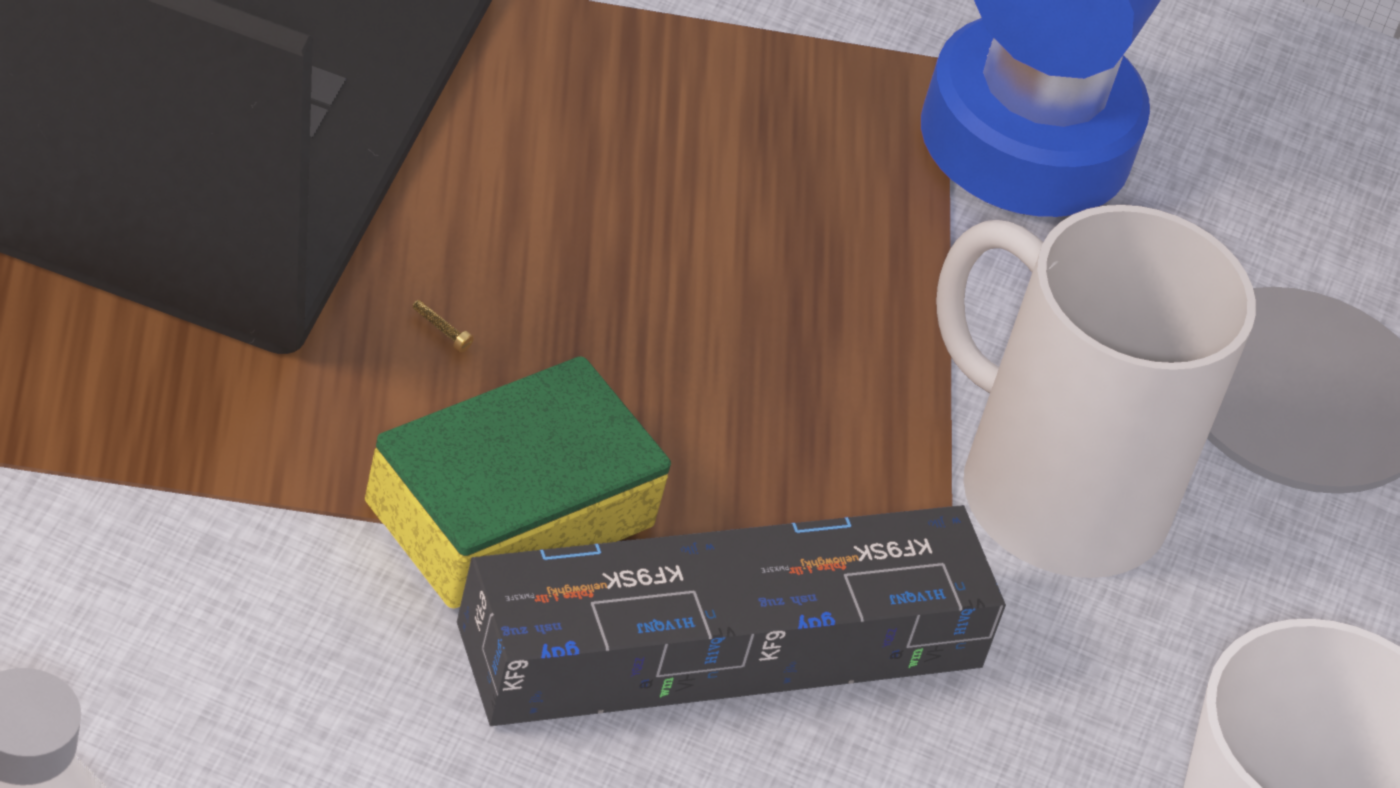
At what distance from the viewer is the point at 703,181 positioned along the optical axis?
1.658m

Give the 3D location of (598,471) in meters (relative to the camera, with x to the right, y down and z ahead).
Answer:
(-0.035, 0.026, 1.503)

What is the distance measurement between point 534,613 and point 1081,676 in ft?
0.668

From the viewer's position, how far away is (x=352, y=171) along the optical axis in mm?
1609

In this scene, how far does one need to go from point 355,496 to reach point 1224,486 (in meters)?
0.321

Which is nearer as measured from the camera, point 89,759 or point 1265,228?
point 89,759

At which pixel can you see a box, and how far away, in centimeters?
[727, 614], 146.9 centimeters

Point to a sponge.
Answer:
(516, 474)

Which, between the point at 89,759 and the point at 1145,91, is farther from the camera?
the point at 1145,91

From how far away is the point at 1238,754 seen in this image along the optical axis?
1454 mm

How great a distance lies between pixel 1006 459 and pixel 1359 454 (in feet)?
0.517

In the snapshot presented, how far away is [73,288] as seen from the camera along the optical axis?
5.122ft

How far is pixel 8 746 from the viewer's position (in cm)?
118.0

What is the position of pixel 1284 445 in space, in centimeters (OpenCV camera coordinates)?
(21.4, 1.9, 161.9)

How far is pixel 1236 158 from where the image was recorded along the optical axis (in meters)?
1.725

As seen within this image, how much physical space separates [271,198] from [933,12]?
0.383 m

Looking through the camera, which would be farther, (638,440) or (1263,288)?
(1263,288)

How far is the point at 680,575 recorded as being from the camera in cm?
147.7

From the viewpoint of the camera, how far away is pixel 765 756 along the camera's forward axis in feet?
4.858
